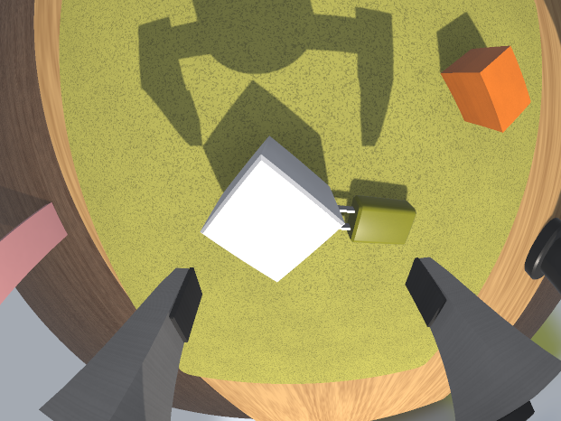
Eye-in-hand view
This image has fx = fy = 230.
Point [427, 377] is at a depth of 0.323 meters.
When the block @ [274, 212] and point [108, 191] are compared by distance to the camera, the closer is the block @ [274, 212].
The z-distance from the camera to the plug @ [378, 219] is 0.136 meters.
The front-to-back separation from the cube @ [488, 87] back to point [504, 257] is 0.101 meters.
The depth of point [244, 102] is 0.124 meters.
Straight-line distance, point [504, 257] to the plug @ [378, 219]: 0.205 meters.
